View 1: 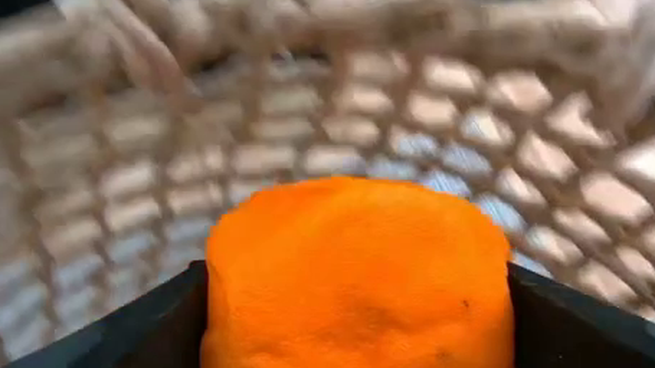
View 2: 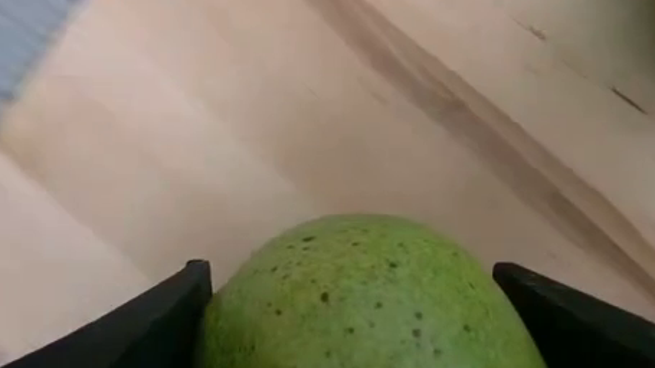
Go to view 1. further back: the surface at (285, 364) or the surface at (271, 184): surface at (271, 184)
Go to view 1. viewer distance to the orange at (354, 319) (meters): 0.09
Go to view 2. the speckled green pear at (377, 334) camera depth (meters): 0.07
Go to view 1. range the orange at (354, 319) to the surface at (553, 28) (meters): 0.08
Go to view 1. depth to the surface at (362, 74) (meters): 0.15
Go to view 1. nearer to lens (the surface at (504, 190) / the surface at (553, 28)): surface at (553, 28)
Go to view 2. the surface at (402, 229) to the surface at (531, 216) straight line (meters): 0.06
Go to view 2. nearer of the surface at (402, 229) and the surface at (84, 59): surface at (402, 229)
